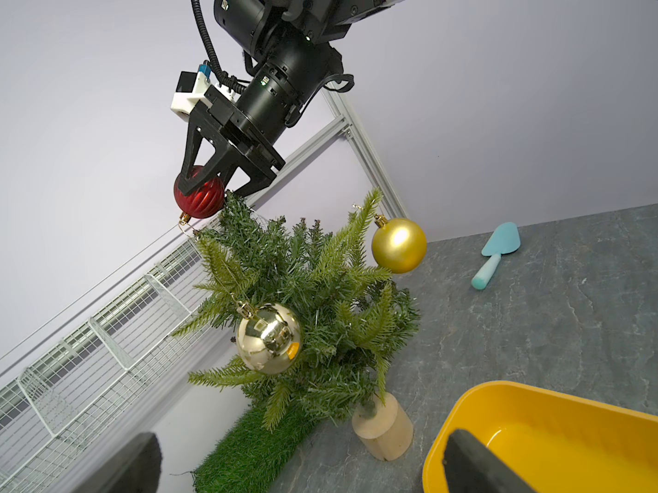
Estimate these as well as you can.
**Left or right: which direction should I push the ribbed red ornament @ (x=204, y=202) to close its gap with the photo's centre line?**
Right.

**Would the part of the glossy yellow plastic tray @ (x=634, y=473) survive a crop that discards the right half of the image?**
No.

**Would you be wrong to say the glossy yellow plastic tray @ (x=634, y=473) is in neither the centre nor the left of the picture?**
No.

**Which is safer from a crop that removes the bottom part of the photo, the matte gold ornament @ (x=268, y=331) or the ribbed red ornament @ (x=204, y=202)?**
The ribbed red ornament.

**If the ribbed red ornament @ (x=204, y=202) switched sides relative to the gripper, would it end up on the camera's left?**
No.

